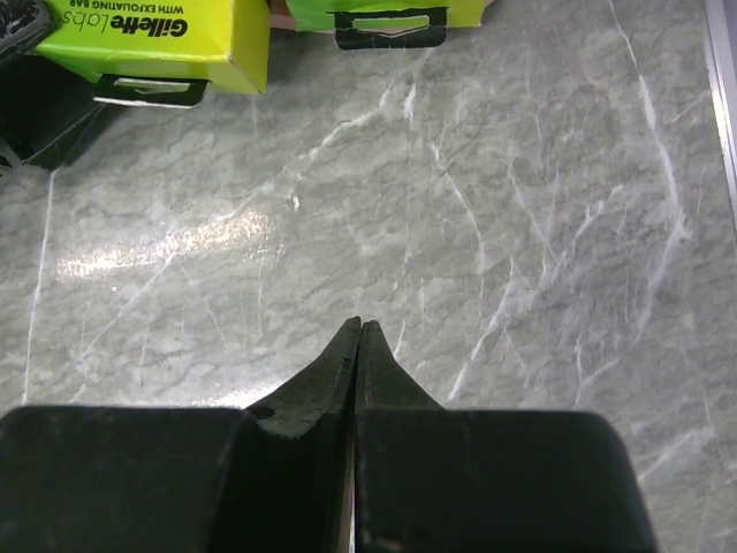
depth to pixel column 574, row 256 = 28 cm
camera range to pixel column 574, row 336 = 28 cm
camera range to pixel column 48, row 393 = 29 cm
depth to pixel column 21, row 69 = 24 cm
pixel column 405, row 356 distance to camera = 29 cm
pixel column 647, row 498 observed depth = 29 cm
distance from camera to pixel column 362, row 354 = 11 cm
